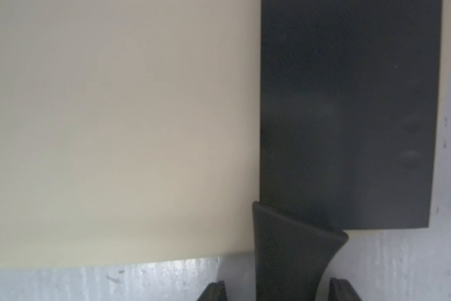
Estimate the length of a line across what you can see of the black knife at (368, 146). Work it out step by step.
Real size ≈ 6.8 cm
Edges: (260, 143), (434, 149)
Size in the image = sqrt((434 - 260)^2 + (149 - 143)^2) = 174 px
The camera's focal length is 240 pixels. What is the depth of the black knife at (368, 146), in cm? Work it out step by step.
Depth = focal length * real size / size in the image = 240 * 6.8 / 174 = 9.4 cm
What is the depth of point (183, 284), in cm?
9.7
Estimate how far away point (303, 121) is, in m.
0.089
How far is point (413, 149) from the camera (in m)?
0.091
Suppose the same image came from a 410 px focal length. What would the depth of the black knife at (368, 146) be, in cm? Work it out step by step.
Depth = focal length * real size / size in the image = 410 * 6.8 / 174 = 16.0 cm
